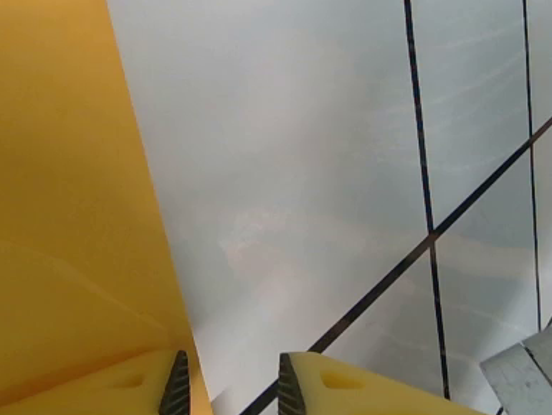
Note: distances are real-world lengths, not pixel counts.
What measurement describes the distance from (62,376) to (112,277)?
0.052 feet

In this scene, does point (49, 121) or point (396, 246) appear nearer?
point (49, 121)

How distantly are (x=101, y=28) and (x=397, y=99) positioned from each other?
0.097 m

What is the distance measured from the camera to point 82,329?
82mm

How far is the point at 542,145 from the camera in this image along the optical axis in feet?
0.874

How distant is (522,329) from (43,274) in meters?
0.241

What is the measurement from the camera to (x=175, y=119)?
0.319ft

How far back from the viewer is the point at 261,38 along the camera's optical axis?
0.367 feet

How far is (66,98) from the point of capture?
0.252 feet

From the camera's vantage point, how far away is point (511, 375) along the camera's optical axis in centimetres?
11.1

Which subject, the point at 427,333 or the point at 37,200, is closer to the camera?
the point at 37,200

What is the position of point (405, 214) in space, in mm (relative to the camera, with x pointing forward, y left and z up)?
(167, -37, -2)

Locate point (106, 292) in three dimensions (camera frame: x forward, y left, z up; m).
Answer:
(0.086, 0.026, -0.013)

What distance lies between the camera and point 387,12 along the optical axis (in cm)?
14.9

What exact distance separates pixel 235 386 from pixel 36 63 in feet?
0.246

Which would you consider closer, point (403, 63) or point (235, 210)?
point (235, 210)

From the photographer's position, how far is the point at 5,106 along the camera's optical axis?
70 millimetres

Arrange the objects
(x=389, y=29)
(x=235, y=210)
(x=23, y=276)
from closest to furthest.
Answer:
(x=23, y=276) < (x=235, y=210) < (x=389, y=29)

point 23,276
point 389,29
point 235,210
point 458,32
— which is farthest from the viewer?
point 458,32

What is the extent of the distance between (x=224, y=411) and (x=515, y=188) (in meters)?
0.173

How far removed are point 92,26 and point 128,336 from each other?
4.8cm

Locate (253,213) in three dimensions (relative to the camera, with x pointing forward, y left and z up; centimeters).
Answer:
(11.5, 0.5, -0.1)

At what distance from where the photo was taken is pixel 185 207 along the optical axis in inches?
3.98
